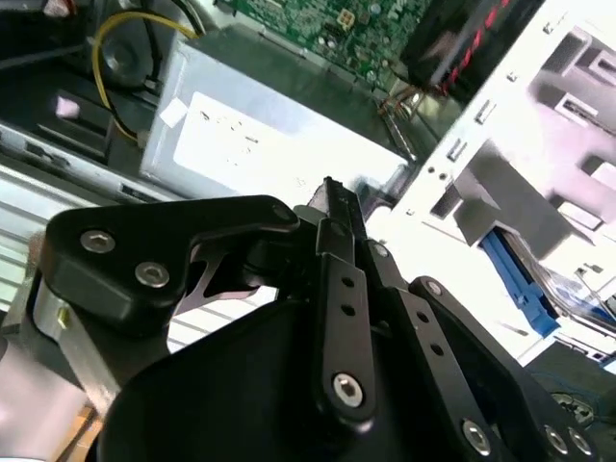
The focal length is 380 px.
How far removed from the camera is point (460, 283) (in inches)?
17.83

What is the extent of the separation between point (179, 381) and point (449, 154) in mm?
174

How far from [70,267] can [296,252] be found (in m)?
0.06

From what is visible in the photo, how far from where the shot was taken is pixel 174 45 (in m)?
0.32

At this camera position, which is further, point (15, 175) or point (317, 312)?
point (15, 175)

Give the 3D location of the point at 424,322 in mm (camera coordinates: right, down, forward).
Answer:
(28, 23, 91)

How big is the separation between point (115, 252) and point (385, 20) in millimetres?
297

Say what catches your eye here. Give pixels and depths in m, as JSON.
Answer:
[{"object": "disk", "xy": [523, 265], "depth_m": 0.319}, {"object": "grey box", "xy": [279, 135], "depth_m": 0.206}]

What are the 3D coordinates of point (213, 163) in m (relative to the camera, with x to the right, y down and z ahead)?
(-0.053, -0.037, 0.216)

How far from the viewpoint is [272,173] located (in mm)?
218

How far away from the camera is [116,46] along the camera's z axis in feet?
1.06

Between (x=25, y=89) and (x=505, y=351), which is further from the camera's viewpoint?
(x=25, y=89)

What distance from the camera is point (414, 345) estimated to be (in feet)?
0.27

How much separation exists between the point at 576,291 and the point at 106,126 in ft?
1.23

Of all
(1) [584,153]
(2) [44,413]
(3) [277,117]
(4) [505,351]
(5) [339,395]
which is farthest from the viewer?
(2) [44,413]

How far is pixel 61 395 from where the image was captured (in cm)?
40.0

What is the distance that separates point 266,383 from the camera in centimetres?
6.8

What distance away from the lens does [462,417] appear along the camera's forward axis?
67 millimetres
